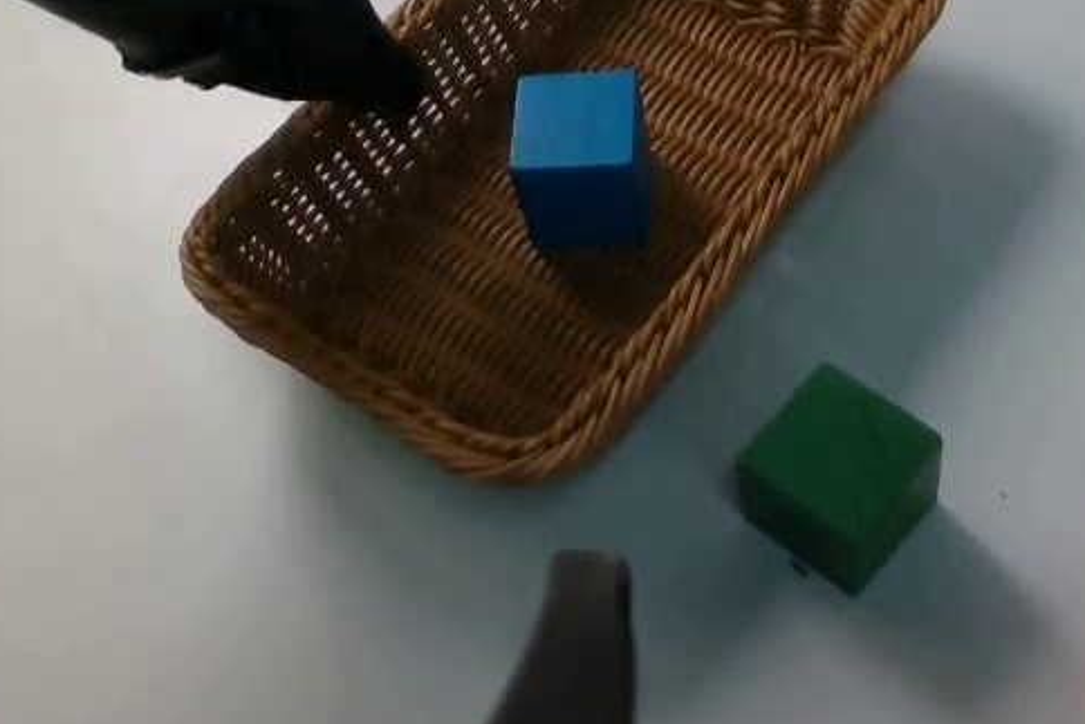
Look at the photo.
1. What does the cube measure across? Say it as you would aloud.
Five centimetres.
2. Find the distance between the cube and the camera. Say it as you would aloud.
Fifty-three centimetres.
